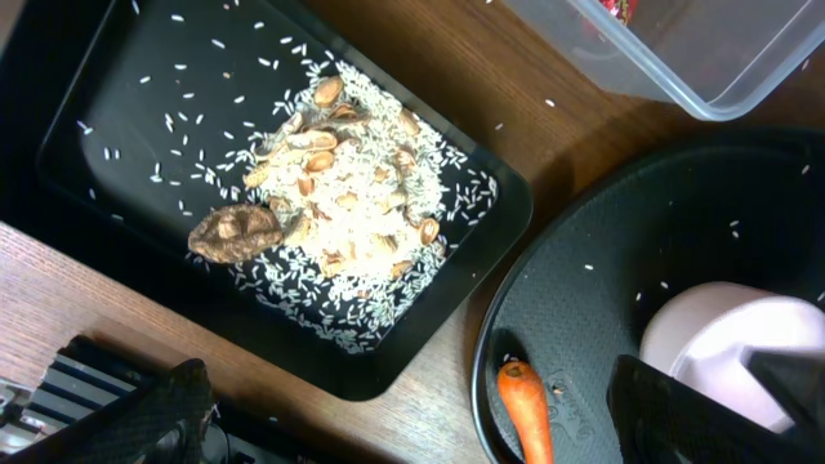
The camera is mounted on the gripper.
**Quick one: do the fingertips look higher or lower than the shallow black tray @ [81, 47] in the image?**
lower

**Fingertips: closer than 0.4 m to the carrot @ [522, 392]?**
yes

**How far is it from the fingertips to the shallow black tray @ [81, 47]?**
approximately 264 mm

